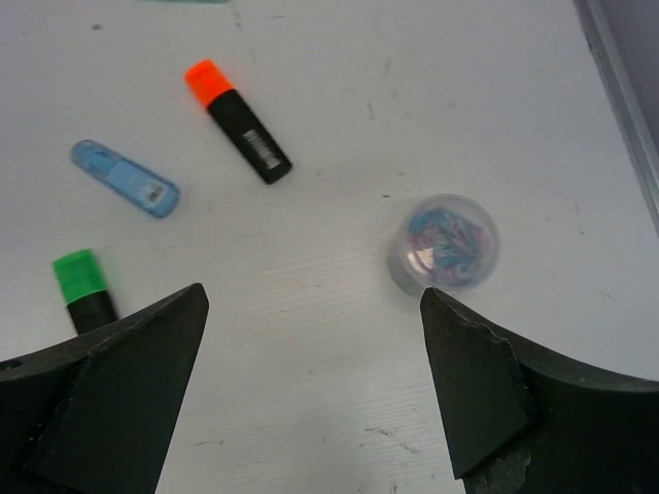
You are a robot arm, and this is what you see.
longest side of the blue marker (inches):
3.5
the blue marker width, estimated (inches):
0.9
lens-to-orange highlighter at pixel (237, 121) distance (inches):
11.4
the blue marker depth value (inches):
11.0
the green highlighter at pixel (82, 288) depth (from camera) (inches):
10.3
